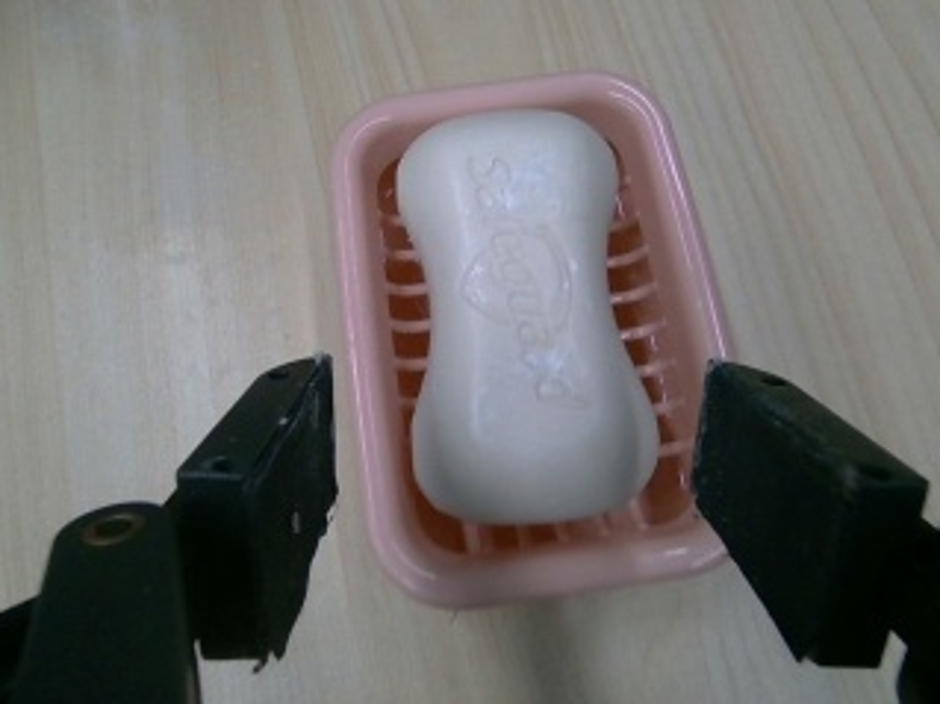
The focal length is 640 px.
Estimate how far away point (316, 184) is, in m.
0.19
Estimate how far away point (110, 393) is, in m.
0.18
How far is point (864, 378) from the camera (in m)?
0.17
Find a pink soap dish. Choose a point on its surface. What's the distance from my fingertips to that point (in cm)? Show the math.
Where the fingertips would meet: at (503, 390), depth ≈ 11.2 cm
Pink soap dish: at (461, 564), depth ≈ 13.3 cm
Forward = object depth − fingertip depth = 13.3 − 11.2 = 2.1 cm
Right of the fingertips ≈ -0.7 cm
Down from the fingertips ≈ 3.7 cm
Straight-line distance = √(forward² + right² + down²) = √(2.1² + (-0.7)² + 3.7²) = 4.3 cm
